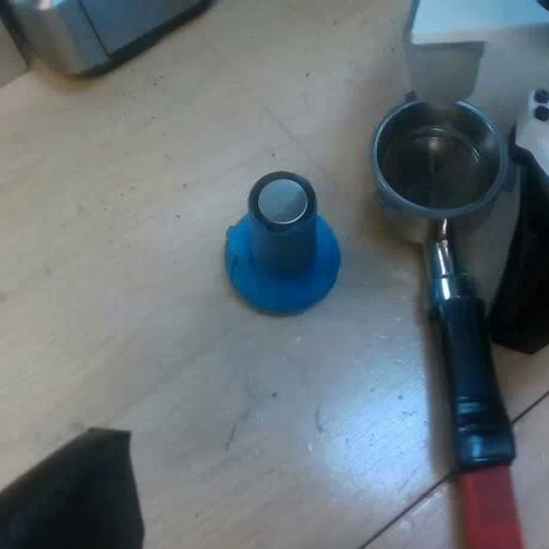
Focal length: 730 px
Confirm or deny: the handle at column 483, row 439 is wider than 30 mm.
no
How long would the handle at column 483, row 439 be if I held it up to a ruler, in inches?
2.8 in
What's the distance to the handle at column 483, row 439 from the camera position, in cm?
29.2 cm
